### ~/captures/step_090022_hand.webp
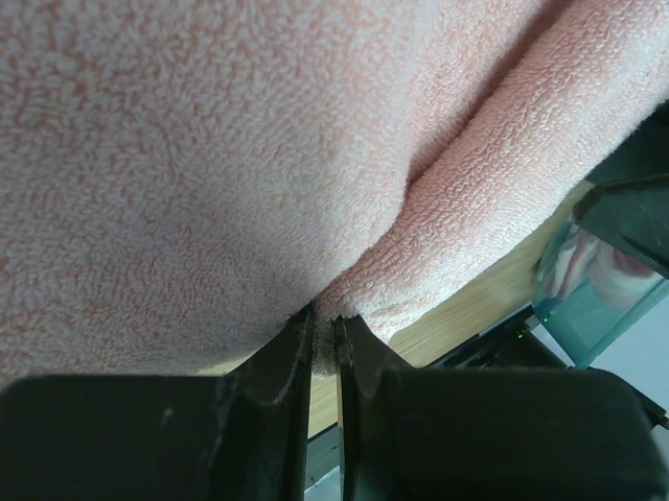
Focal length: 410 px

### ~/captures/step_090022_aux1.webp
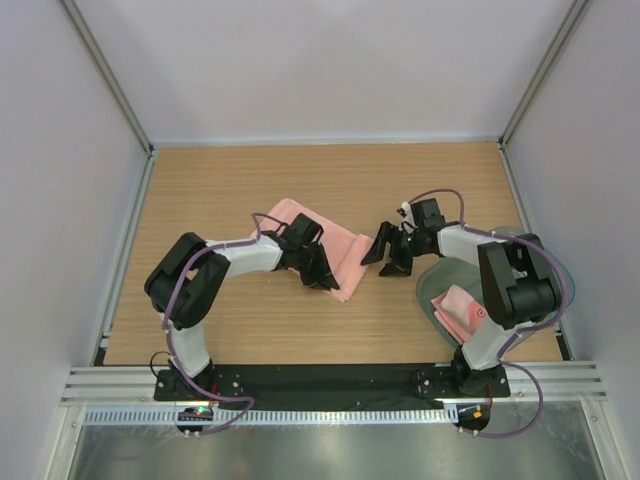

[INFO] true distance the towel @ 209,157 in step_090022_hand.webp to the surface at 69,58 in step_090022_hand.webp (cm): 3
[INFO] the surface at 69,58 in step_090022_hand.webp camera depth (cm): 6
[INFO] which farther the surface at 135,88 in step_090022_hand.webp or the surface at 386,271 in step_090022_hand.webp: surface at 386,271 in step_090022_hand.webp
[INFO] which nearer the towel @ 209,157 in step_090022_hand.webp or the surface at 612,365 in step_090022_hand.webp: towel @ 209,157 in step_090022_hand.webp
